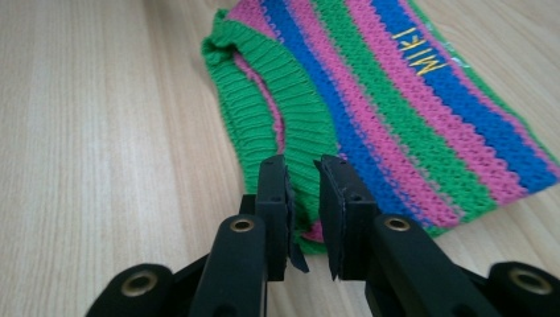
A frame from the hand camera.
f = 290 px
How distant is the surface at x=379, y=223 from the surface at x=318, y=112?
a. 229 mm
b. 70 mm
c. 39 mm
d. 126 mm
b.
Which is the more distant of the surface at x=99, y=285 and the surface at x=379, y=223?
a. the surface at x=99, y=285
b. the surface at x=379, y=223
a.
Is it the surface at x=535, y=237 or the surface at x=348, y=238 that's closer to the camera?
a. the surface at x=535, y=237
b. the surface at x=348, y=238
b.
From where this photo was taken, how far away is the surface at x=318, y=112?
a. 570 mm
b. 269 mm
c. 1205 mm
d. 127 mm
d.
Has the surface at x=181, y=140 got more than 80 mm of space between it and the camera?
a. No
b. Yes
b.
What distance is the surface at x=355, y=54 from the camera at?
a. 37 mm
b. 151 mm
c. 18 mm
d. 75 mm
b.
